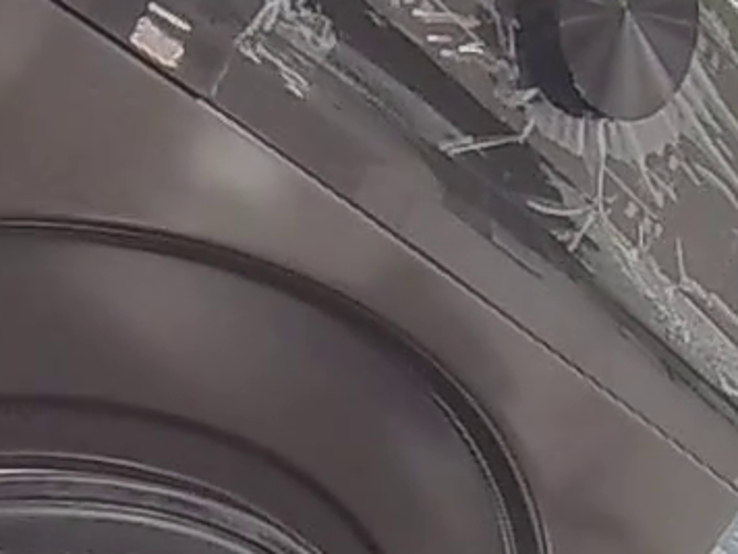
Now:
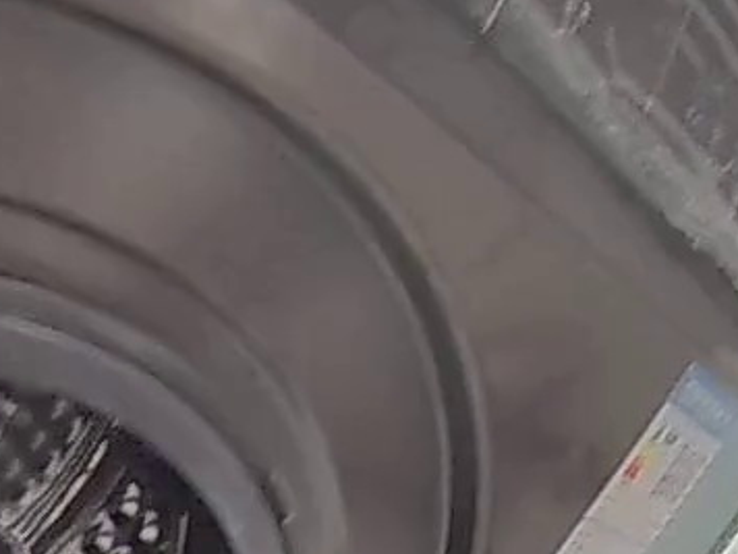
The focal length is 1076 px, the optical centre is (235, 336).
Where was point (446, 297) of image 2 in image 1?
[524, 472]
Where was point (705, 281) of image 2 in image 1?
out of view
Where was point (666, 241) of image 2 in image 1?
[722, 407]
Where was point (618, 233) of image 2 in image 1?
[679, 405]
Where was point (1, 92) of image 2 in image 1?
[146, 327]
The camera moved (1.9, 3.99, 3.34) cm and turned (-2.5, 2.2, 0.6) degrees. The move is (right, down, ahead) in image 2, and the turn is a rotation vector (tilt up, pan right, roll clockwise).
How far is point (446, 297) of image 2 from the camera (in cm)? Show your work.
Same point in image 1: (524, 472)
Lens distortion: small
Corrected for the turn = (524, 472) rotated by (2.5, -2.2, -0.6) degrees = (480, 421)
Shift in y = 421 - 297 = 124 px
Pixels from centre = 421 - 336 = 85 px
Depth = (focal length * move down - pixels from centre * move ahead) / shift = (1076 * 3.99 - 85 * 3.34) / 124 = (4293.24 - 283.9) / 124 = 4009.34 / 124 = 32.3 cm
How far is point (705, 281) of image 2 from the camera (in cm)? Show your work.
Same point in image 1: out of view, so can't triangulate
Estimated depth ≈ 37.0 cm
